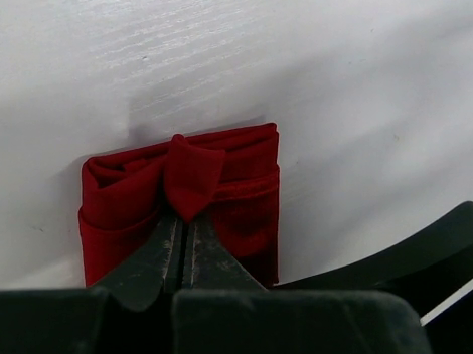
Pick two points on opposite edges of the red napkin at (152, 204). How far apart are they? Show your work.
Actual span ≈ 7.6 cm
Edges: (83, 204), (278, 204)
Span in the image = 278 - 83 = 195 px
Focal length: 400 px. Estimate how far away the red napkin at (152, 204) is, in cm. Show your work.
Distance = focal length * actual span / span in the image = 400 * 7.6 / 195 = 15.6 cm
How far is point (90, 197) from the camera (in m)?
0.13
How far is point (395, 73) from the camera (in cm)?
18.4
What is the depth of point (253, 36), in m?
0.14
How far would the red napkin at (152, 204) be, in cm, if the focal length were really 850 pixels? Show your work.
Distance = focal length * actual span / span in the image = 850 * 7.6 / 195 = 33.1 cm
